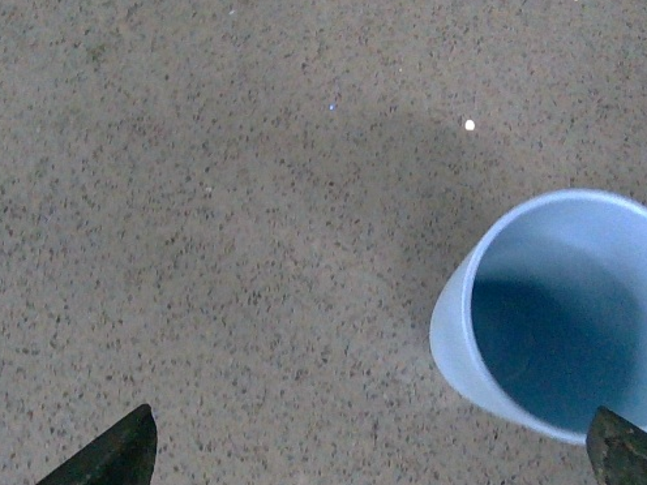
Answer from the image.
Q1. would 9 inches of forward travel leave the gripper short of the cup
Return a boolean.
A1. False

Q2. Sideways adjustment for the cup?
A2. 3.9 inches right

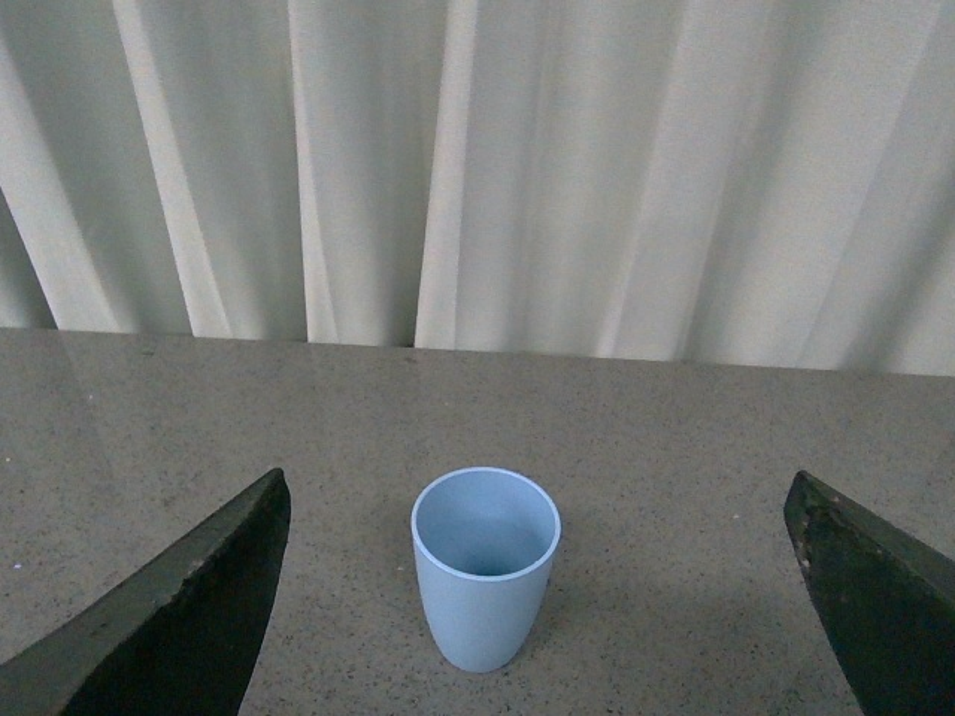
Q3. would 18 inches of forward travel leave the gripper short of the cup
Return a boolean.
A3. False

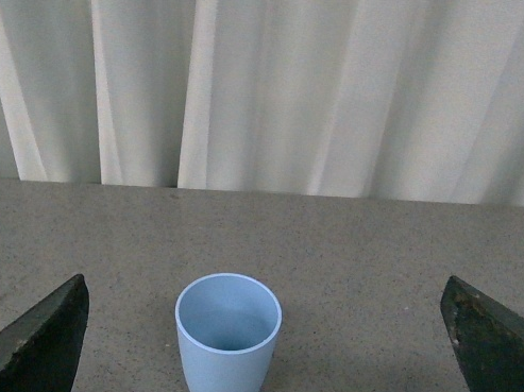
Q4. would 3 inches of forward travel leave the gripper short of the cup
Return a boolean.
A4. True

